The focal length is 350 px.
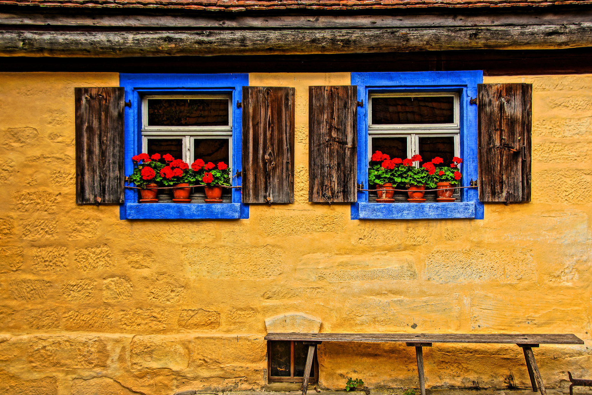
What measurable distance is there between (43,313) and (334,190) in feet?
9.23

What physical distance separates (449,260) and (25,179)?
12.7ft

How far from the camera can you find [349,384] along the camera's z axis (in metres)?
3.05

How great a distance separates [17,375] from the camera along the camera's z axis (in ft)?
9.94

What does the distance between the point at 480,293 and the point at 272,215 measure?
197 cm

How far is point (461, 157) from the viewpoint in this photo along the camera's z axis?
329cm

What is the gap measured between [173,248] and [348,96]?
2100mm

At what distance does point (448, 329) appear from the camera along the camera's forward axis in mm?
3122

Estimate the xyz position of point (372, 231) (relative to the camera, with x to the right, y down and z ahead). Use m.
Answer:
(0.69, 0.30, 3.16)

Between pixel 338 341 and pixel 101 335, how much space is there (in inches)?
82.4

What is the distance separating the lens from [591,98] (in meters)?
3.18

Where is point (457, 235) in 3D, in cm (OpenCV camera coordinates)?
(144, 34, 316)

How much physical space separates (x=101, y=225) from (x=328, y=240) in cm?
205

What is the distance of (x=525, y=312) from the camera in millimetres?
3119

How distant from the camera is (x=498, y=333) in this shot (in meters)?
3.10

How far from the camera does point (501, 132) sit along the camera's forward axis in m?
3.17

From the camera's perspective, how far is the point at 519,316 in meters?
3.12

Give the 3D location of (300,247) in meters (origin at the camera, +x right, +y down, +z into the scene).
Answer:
(0.04, 0.45, 3.16)
